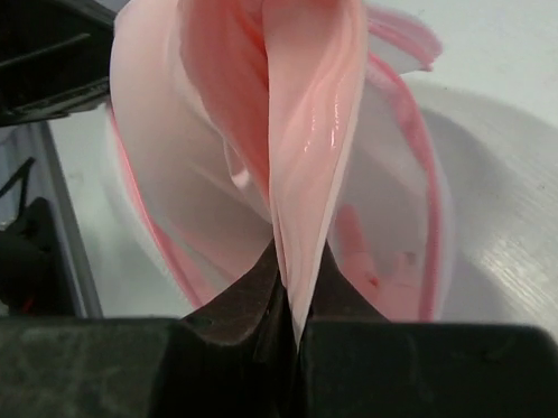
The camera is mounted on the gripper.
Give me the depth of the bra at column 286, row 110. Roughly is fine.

approx. 0.11 m

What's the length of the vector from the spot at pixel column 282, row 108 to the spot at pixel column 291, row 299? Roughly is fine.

approx. 0.05 m

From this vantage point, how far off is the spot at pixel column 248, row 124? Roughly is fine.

approx. 0.12 m

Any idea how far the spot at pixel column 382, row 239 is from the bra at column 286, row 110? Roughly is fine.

approx. 0.20 m

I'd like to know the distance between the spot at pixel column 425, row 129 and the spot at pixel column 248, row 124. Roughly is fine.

approx. 0.22 m

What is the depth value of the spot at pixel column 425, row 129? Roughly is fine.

approx. 0.31 m

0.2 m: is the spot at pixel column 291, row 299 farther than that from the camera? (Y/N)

N

